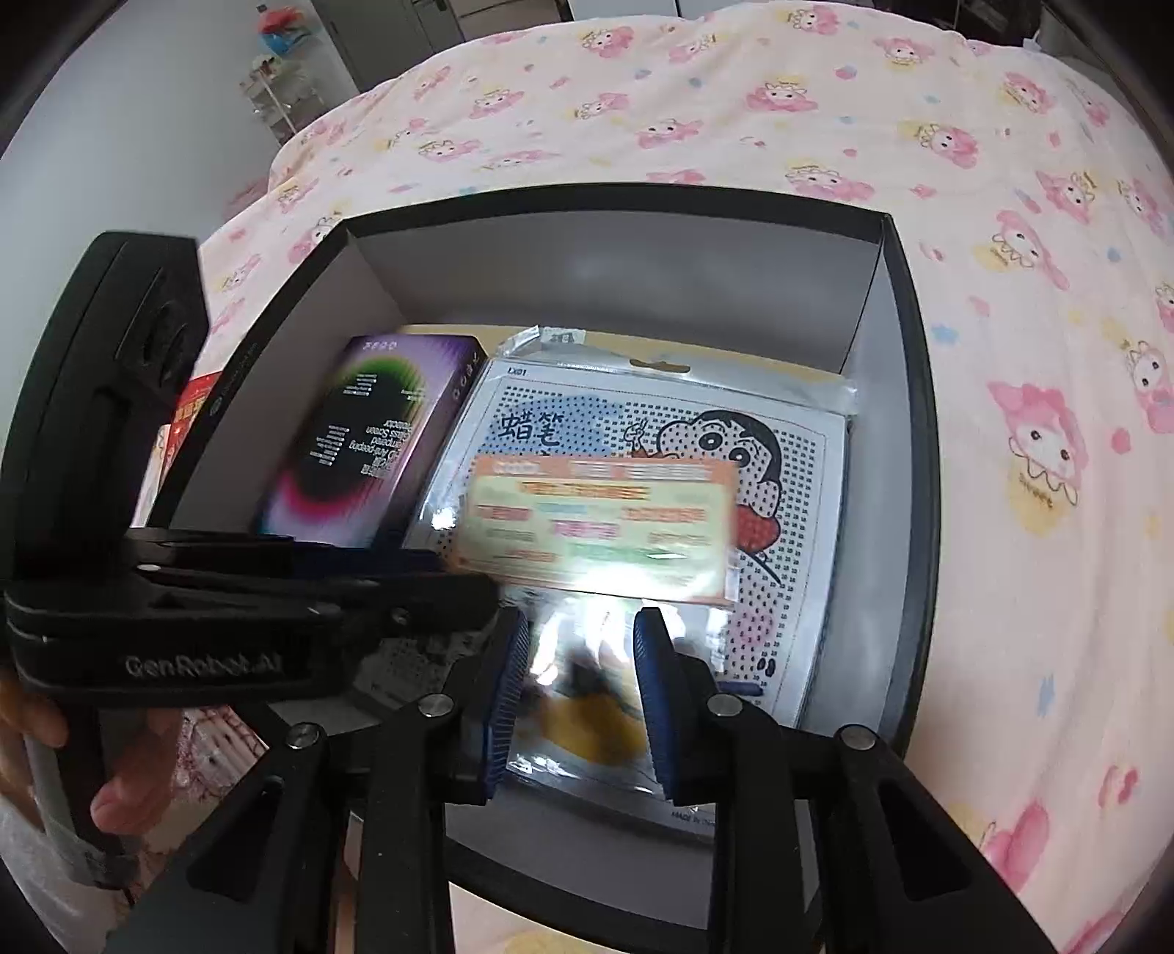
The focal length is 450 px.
[request] hey which is further back, the purple screen-protector box at (367, 441) or the orange sticker pack at (599, 525)
Tell me briefly.
[reply] My answer is the purple screen-protector box.
[request] Estimate the real-world distance between the bagged cartoon bead sheet at (734, 441) and the purple screen-protector box at (367, 441). Tell me briefly.
[reply] They're about 0.168 meters apart.
[request] Planning a pinch grasp on the orange sticker pack at (599, 525): how wide is it? Tell me briefly.
[reply] Around 0.052 meters across.
[request] The bagged cartoon bead sheet at (734, 441) and the black open box at (910, 456): which of them is farther from the lens? Tell me briefly.
[reply] That would be the bagged cartoon bead sheet.
